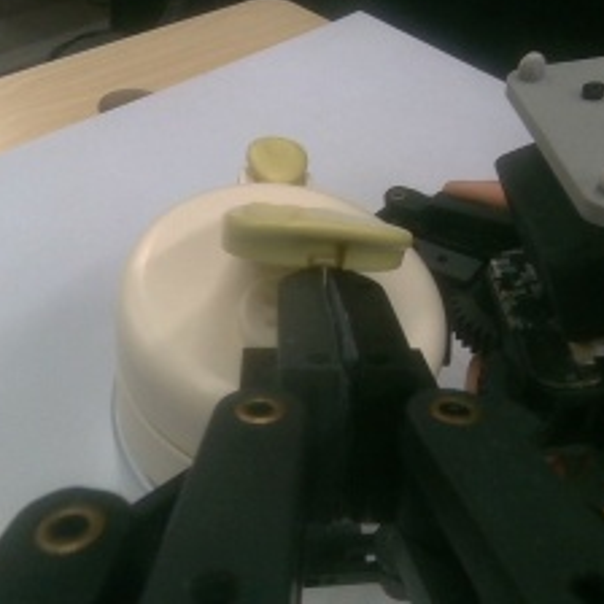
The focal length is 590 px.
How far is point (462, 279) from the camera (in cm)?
16.8
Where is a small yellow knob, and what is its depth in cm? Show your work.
Position in the image: (279, 160)
Edge pixels: (246, 160), (306, 160)
Size in the image = 306 - 246 = 60 px
True size ≈ 1.8 cm
Depth = focal length · true size / size in the image = 590 · 1.8 / 60 = 17.7 cm
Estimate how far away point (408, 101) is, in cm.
43.4
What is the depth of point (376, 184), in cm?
35.8
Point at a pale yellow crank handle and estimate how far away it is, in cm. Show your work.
Position in the image: (316, 233)
Edge pixels: (222, 231), (410, 247)
Size in the image = √((410 - 222)² + (247 - 231)²) = 189 px
True size ≈ 3.2 cm
Depth = focal length · true size / size in the image = 590 · 3.2 / 189 = 10.0 cm
